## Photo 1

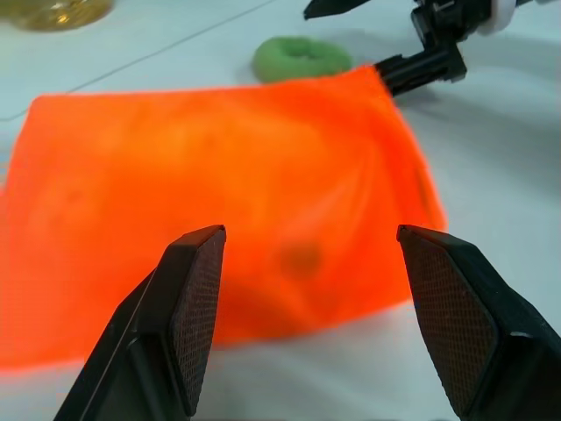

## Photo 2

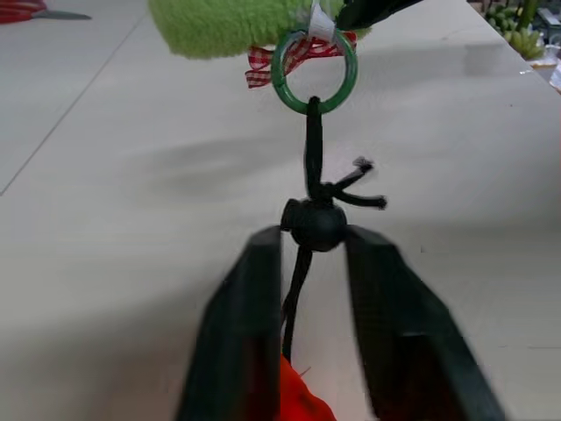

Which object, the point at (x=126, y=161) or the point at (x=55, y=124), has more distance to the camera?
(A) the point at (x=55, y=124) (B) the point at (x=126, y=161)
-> A
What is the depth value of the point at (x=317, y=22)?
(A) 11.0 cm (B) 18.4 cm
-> A
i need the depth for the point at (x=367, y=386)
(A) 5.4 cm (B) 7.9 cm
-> B
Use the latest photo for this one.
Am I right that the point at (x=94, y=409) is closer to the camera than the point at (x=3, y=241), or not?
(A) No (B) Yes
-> B
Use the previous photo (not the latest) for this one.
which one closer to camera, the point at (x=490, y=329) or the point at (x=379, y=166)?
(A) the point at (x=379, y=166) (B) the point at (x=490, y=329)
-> B
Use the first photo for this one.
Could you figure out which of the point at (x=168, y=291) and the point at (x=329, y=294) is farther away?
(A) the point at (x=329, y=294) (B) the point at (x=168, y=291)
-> A
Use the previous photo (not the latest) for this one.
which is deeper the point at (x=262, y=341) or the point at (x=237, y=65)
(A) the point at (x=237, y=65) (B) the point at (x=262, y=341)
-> A
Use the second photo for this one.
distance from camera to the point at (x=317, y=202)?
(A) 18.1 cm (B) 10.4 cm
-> B
